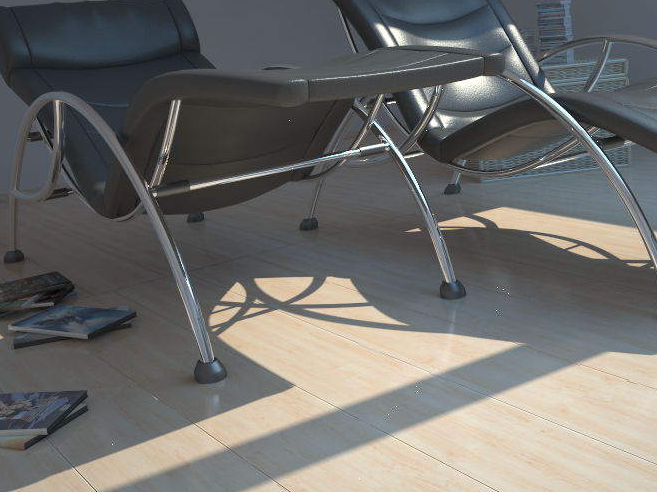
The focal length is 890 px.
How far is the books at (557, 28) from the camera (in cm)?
430.0
